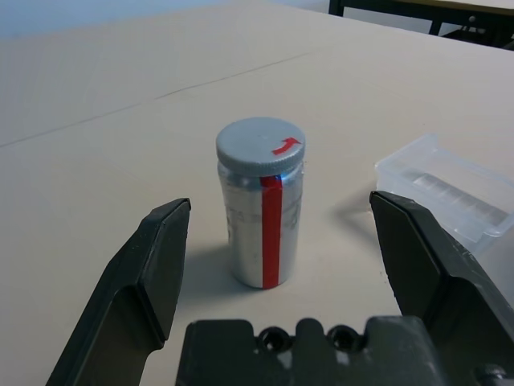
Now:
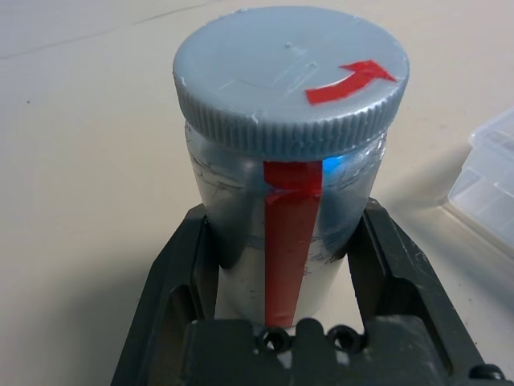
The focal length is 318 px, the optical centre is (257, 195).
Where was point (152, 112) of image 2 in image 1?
[177, 163]
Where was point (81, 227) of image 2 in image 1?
hidden
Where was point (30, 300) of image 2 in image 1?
hidden
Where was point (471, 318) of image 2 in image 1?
hidden
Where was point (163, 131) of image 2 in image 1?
[188, 178]
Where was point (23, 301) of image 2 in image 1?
hidden
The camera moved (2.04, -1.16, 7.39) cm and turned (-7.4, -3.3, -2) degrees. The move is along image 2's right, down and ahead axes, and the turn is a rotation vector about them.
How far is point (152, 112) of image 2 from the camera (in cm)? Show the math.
Same point in image 1: (177, 163)
Lens distortion: small
Without the rotation = (177, 163) rotated by (7.4, 3.3, 2) degrees = (197, 119)
Disparity in x = 197 − 152 = 45 px
Pixels from centre = 197 − 257 = -60 px
Depth = (focal length × move right − pixels from centre × move ahead) / disparity = (318 × 2.04 − (-60) × 7.39) / 45 = (648.72 − (-443.4)) / 45 = 1092.12 / 45 = 24.3 cm
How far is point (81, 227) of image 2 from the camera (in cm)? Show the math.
Same point in image 1: hidden, so can't triangulate
Depth ≈ 17.0 cm
